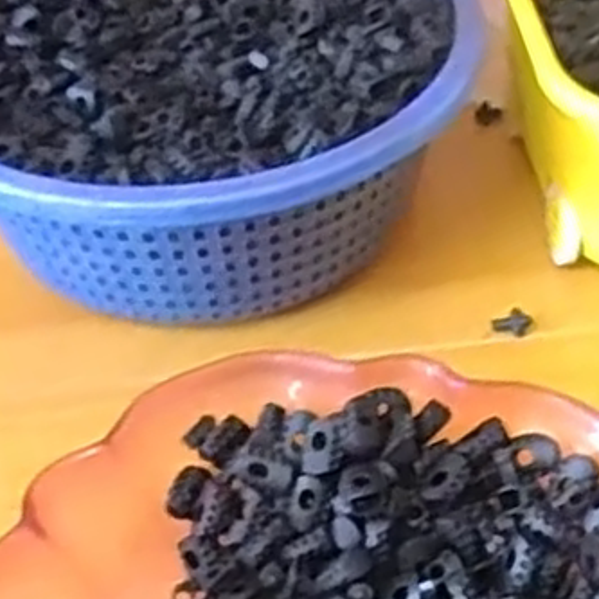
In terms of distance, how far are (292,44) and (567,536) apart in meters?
0.274

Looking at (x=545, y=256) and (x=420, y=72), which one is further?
(x=545, y=256)

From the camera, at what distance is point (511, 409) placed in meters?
0.430

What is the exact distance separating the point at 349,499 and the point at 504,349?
0.491ft

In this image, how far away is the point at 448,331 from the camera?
0.543 meters

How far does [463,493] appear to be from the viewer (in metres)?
0.415

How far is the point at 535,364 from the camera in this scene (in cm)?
52.8

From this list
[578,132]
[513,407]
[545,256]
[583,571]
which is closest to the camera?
[583,571]

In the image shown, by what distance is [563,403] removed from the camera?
1.390 feet

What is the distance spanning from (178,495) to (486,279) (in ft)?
0.690

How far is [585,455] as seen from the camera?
0.416 meters

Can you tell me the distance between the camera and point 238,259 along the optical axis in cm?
51.0

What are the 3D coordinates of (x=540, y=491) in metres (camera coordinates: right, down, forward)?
(0.089, 0.071, 0.417)

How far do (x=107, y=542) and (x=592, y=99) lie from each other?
0.892 feet

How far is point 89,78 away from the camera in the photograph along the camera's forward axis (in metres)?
0.552

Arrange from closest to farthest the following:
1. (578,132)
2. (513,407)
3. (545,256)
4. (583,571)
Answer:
(583,571)
(513,407)
(578,132)
(545,256)

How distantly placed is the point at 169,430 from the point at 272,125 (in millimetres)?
151

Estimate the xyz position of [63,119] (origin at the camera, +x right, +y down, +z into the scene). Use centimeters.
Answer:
(-10.6, -8.0, 53.5)

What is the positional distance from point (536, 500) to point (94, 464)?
0.536 ft

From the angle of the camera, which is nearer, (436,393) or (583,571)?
(583,571)

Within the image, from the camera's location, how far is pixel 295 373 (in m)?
0.451

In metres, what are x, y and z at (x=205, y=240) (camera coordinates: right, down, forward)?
(-0.040, -0.025, 0.498)
